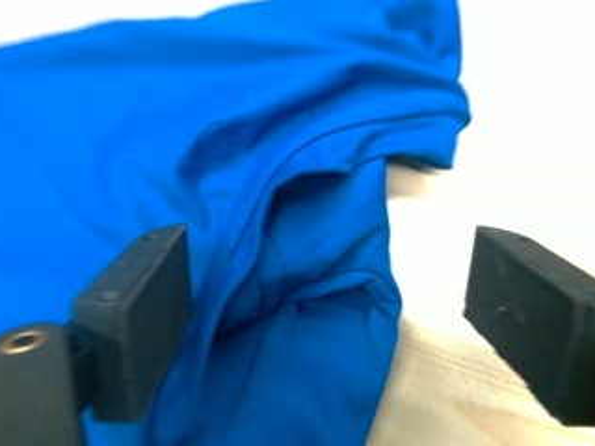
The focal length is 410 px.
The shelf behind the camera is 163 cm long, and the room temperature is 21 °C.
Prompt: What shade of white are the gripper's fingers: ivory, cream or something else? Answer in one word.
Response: Black

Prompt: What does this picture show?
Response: A crumpled blue cloth lies on a pale surface, with dark gripper fingers visible at the edges of the view.

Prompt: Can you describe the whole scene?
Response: A bright blue piece of fabric, folded and wrinkled, covers much of the left and centre of the view. It rests on a light surface that looks washed out at the top and shows a wood-like tone at the lower right. Dark gripper fingers reach in from the left and right sides.

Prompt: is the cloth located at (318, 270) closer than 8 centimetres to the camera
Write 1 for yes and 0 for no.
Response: 0

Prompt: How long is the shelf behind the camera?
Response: The shelf behind the camera is 163 cm long.

